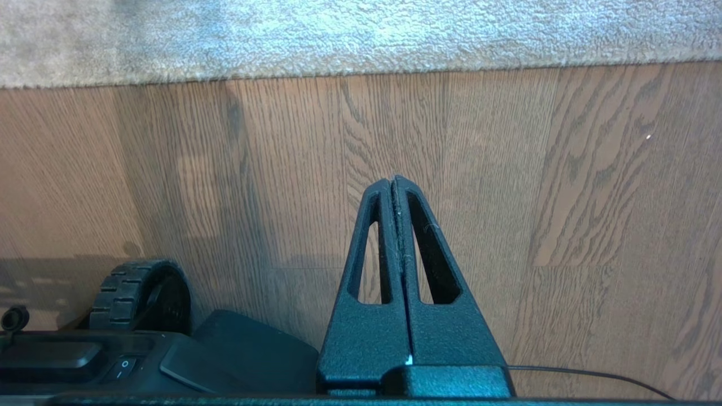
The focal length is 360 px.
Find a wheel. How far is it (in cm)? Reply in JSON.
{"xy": [141, 302], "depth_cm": 45.0}
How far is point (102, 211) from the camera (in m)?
0.518
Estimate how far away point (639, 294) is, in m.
0.535
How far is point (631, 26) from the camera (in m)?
0.383
